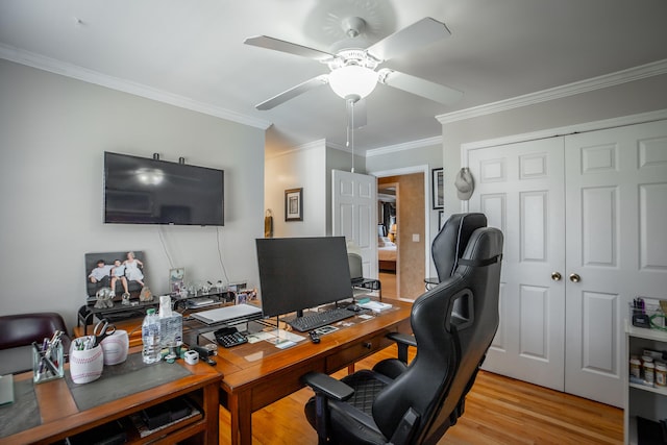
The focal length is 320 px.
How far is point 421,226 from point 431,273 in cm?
150

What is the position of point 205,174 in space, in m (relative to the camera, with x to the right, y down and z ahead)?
(-1.17, -0.44, 2.89)

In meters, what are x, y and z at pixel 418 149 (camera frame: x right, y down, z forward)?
(1.12, -0.96, 4.17)

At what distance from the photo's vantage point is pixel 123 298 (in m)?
2.35

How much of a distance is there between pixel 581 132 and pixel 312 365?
2.71 metres

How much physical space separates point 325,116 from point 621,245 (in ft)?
8.85

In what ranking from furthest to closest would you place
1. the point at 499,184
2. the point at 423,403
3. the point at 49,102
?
the point at 499,184 → the point at 49,102 → the point at 423,403

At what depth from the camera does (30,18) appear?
174cm

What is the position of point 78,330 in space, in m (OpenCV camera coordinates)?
(-1.76, 0.75, 2.18)

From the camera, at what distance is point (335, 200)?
13.3ft

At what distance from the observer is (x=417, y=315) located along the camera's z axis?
0.90 meters

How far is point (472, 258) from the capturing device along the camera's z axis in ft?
3.16

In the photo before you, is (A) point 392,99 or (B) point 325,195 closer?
(A) point 392,99

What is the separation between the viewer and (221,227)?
3.11 metres

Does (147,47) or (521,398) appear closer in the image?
(147,47)

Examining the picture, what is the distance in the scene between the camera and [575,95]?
2.54m

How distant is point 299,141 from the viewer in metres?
4.16

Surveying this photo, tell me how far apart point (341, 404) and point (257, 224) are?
95.3 inches

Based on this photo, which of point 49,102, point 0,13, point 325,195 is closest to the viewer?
point 0,13

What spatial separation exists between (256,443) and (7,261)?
6.44 ft

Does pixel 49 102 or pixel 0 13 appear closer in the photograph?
pixel 0 13

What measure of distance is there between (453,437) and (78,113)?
134 inches

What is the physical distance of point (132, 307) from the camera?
7.41 ft
